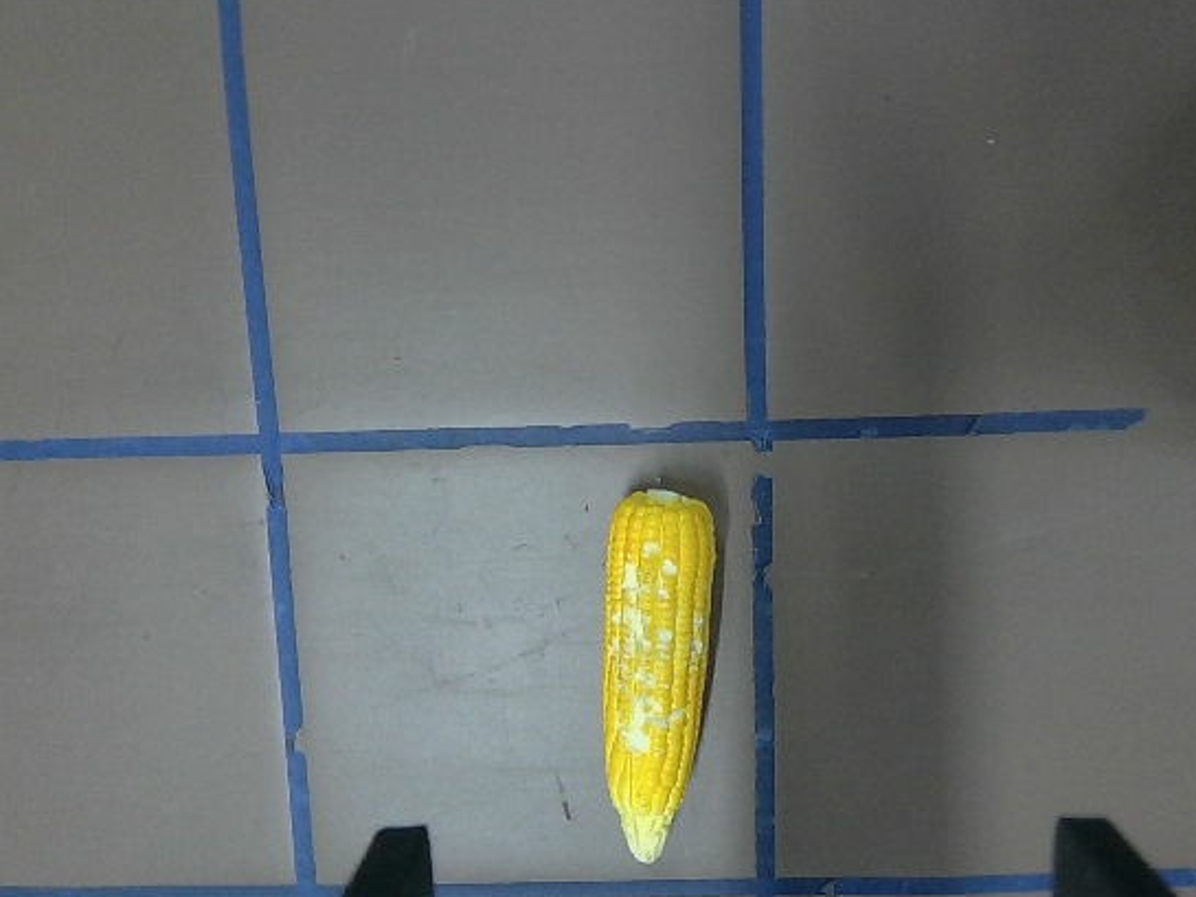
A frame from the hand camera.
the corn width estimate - 1.9in.
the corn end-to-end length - 6.9in.
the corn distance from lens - 17.7in.
